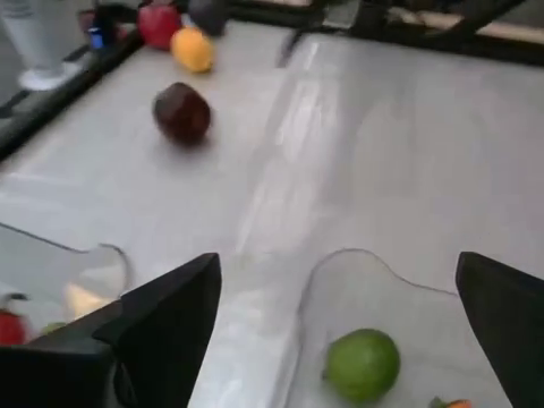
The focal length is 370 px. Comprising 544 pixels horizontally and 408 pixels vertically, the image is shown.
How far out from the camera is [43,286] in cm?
32.6

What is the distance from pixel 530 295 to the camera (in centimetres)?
7.2

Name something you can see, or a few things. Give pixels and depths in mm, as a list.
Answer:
- green fruit (362,363): 234 mm
- dark red fruit (181,113): 416 mm

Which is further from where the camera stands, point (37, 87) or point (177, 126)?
point (37, 87)

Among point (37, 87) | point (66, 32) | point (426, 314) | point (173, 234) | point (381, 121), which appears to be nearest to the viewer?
point (426, 314)

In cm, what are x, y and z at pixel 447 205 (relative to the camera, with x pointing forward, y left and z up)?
(38.9, -19.3, -0.2)

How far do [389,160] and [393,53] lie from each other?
289 millimetres

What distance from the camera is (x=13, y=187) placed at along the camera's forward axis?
40.2cm

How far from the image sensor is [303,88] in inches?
21.33

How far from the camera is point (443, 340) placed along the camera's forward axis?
289mm

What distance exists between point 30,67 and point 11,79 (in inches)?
5.84

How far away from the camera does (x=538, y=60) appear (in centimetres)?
60.7

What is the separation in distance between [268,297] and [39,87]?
2.244 meters

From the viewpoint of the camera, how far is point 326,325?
299 mm

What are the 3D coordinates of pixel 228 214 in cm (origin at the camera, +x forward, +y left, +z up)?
(38.0, 4.3, -1.1)

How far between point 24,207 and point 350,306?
0.331m

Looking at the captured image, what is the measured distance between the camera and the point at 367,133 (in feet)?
1.557

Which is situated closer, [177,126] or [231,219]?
[231,219]
